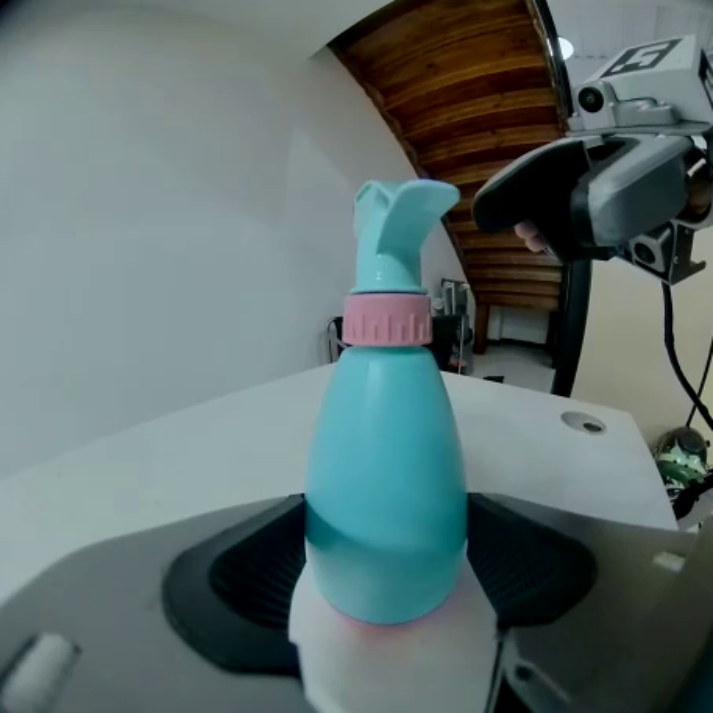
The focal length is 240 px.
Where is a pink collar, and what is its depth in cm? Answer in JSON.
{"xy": [389, 320], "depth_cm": 6.4}
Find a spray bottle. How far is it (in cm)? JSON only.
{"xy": [384, 490], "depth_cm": 6.3}
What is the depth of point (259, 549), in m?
0.054
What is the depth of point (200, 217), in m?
0.660
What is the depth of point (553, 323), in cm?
337.0
